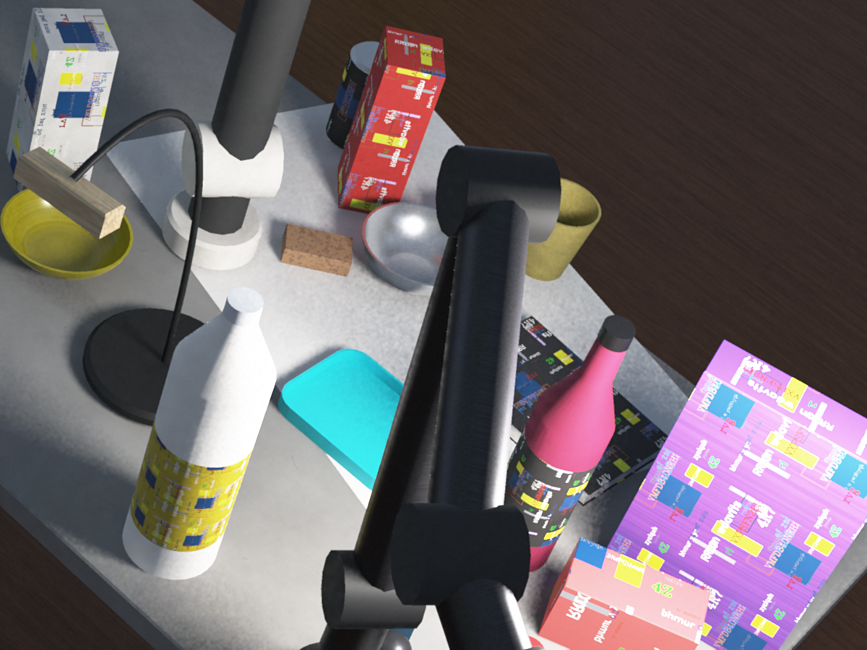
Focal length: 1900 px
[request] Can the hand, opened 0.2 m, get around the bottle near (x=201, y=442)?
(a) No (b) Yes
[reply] (b)
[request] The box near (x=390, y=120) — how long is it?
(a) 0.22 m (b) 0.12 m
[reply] (a)
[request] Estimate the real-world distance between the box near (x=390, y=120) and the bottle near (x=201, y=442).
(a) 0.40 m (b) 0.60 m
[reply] (b)
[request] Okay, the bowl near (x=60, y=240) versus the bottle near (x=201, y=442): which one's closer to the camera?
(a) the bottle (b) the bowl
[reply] (a)
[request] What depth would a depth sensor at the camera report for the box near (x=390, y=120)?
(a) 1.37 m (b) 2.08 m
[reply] (b)
